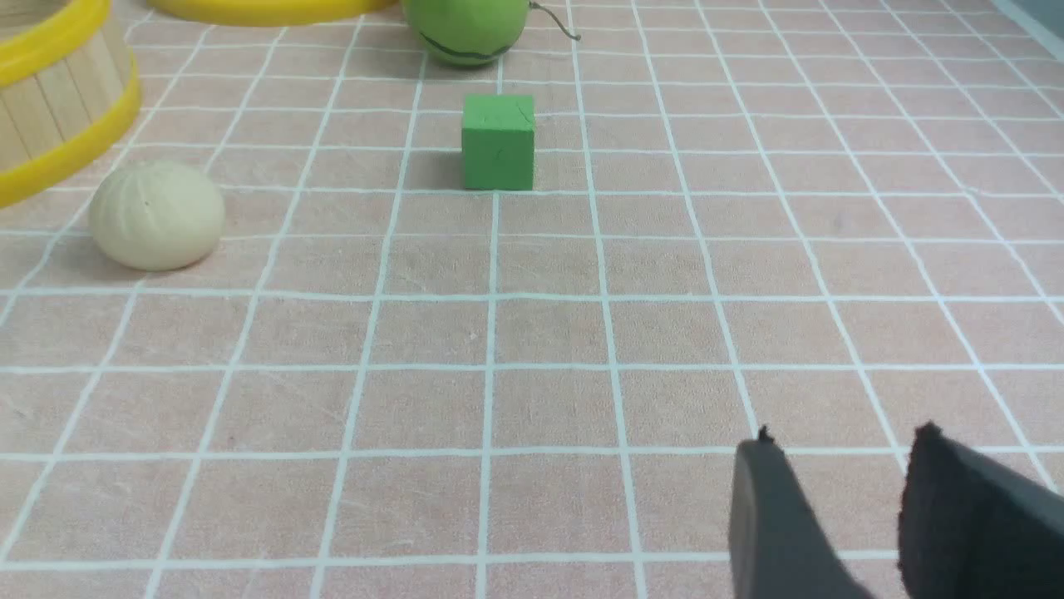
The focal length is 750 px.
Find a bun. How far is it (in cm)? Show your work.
Location: (156, 215)
Opposite edges: (156, 160), (156, 271)
Size in pixels = 271 - 160 = 111 px
Real size: about 4.6 cm
Depth = focal length * real size / size in pixels = 750 * 4.6 / 111 = 31.1 cm
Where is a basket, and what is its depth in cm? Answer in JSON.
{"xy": [50, 109], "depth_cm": 35.1}
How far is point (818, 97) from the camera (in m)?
0.45
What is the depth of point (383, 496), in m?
0.25
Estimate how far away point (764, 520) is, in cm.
8.9
